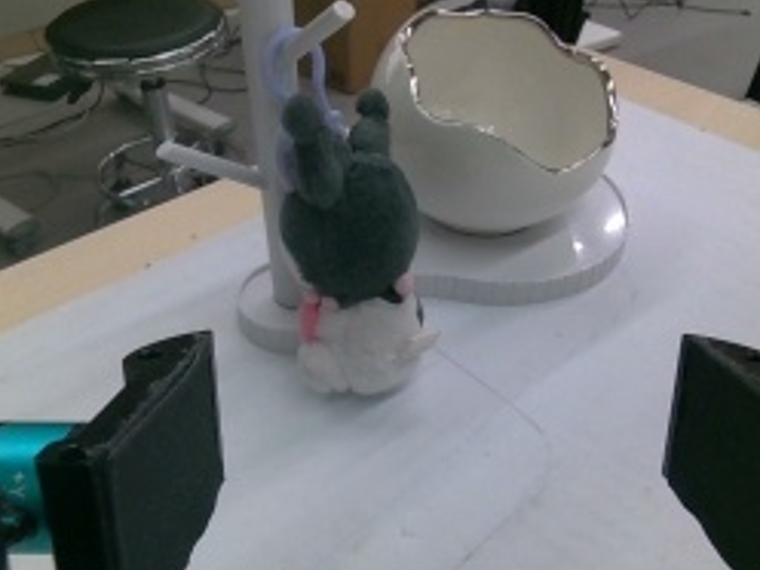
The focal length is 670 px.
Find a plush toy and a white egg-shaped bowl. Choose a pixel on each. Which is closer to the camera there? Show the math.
Plush toy: pixel (350, 222), depth ≈ 25.6 cm
White egg-shaped bowl: pixel (504, 108), depth ≈ 39.6 cm
Comparison: 25.6 < 39.6
Closer to the camera: plush toy
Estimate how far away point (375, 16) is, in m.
1.76
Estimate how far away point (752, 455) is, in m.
0.08
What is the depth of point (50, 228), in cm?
145.6
